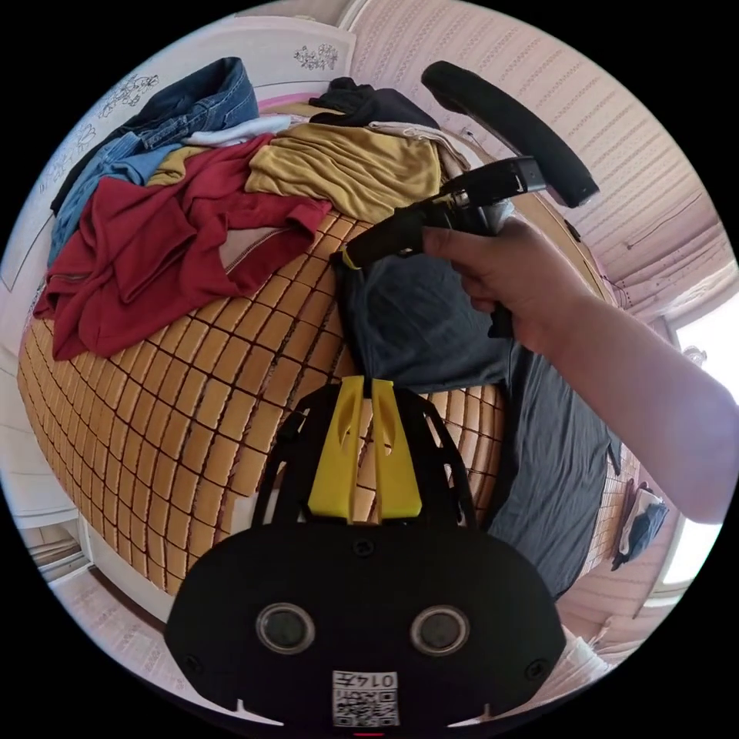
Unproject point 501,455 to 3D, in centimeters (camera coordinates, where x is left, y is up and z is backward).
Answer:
(-18.8, -11.2, -27.1)

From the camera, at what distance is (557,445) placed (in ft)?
1.03

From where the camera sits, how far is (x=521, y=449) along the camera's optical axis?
0.27 meters

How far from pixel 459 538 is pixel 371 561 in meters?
0.02

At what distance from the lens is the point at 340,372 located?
22.4 cm

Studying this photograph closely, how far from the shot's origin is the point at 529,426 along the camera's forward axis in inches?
11.60

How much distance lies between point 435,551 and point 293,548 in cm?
3.7

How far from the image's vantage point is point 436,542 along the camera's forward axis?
46 mm

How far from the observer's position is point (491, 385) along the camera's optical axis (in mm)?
296

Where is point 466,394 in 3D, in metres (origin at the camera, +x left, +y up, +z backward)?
(-0.129, -0.023, -0.282)

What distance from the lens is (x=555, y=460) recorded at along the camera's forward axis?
0.999 feet

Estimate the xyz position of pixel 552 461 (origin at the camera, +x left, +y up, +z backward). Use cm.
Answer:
(-33.4, -15.5, -30.1)

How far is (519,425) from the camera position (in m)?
0.28

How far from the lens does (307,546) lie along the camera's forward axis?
44mm
